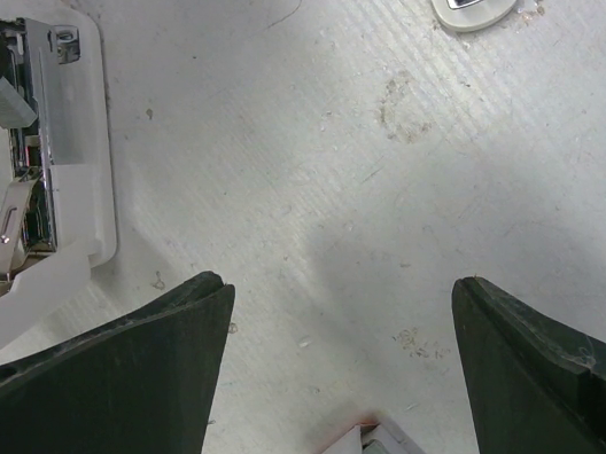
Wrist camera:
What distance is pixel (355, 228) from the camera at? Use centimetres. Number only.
19.0

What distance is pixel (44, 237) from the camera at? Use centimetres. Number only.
19.5

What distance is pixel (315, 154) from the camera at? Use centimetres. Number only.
19.1

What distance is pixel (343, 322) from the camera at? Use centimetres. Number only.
19.7

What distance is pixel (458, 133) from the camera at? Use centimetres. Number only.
17.4

